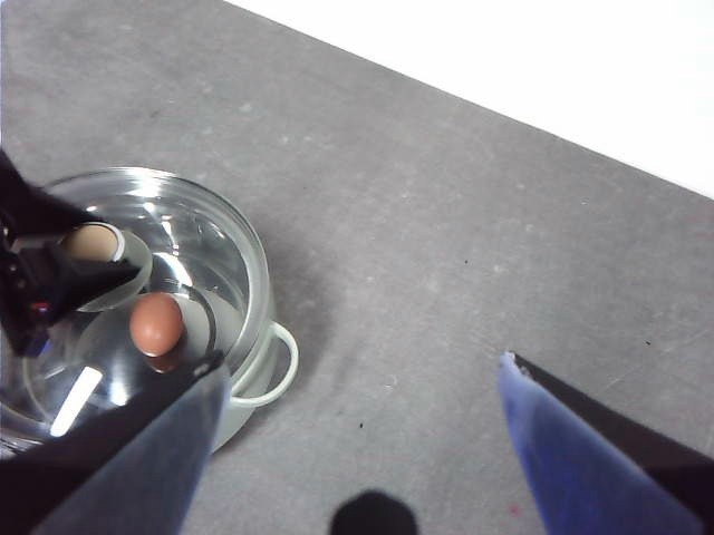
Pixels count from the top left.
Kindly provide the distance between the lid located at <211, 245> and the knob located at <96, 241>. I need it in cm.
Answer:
Straight line: 12.8 centimetres.
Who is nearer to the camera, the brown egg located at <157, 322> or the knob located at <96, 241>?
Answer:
It's the knob.
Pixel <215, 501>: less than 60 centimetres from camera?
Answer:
Yes
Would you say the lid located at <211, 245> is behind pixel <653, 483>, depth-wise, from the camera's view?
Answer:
Yes
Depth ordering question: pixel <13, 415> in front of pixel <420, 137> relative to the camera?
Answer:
Yes
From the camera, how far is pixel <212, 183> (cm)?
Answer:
About 62.5 centimetres from the camera.
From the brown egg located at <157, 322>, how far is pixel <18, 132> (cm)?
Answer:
That's roughly 39.2 centimetres.
